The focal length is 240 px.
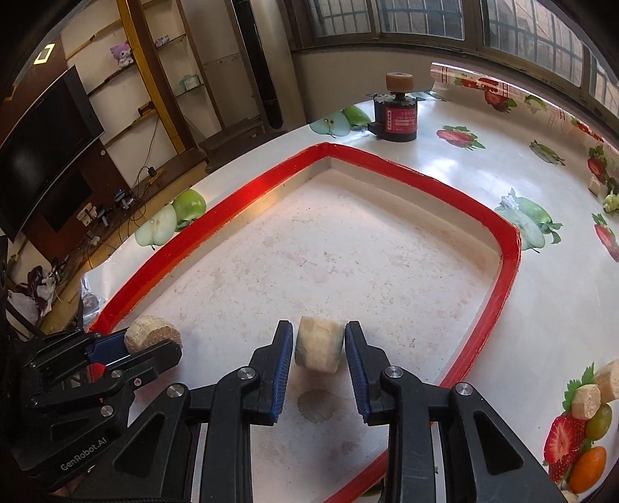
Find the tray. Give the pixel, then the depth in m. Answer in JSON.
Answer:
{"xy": [507, 271], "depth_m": 0.115}

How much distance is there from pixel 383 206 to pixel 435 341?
117 mm

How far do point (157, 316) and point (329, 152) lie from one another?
0.22m

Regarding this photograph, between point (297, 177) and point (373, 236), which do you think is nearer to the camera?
point (373, 236)

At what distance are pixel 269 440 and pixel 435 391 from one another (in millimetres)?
91

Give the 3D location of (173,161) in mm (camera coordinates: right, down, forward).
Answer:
(-1112, -819, 1492)

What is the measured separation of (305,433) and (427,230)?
0.16m

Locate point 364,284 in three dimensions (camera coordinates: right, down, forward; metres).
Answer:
(0.031, 0.012, 0.151)

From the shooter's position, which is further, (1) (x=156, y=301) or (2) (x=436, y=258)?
(1) (x=156, y=301)

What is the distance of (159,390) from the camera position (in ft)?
0.41

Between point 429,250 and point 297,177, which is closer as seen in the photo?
point 429,250

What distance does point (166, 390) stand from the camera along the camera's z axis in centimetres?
6.3

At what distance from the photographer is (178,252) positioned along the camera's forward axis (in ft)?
0.57

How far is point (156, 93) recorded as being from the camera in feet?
3.51

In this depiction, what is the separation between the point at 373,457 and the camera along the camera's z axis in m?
0.09

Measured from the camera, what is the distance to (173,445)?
0.04 m

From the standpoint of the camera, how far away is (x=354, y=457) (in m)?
0.09

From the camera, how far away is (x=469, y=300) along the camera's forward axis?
0.13 metres
